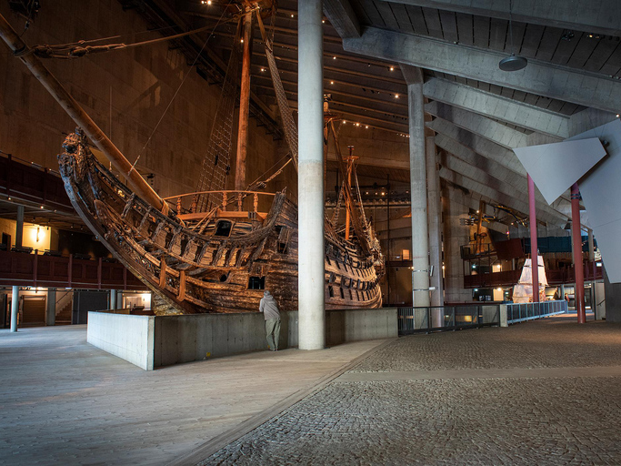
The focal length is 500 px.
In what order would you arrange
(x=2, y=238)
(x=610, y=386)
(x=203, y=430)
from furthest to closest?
(x=2, y=238), (x=610, y=386), (x=203, y=430)

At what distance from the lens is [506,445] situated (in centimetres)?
369

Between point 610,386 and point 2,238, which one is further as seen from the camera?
point 2,238

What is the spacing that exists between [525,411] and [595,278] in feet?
115

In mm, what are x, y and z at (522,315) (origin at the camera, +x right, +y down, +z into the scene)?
(9096, 3532, 21189)

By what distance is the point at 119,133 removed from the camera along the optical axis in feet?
76.0

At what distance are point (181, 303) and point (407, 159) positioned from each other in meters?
30.4

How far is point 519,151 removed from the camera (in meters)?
19.3

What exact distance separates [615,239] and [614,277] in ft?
5.45

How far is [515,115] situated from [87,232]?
22399mm

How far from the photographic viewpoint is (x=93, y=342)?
12524mm

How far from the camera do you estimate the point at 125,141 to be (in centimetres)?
2356

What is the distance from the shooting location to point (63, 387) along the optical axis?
6.45 m

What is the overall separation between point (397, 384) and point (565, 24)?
9928 mm

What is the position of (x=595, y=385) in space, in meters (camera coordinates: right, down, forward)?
(3.47, 1.85, 6.00)

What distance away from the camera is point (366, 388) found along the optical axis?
608 cm

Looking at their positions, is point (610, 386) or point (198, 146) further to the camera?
point (198, 146)

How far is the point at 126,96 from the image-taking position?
2413cm

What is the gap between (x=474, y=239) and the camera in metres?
45.4

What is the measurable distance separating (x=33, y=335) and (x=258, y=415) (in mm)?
14544

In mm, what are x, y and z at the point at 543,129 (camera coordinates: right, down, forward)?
(9306, -4126, 19716)

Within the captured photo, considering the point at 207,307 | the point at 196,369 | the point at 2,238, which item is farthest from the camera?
the point at 2,238
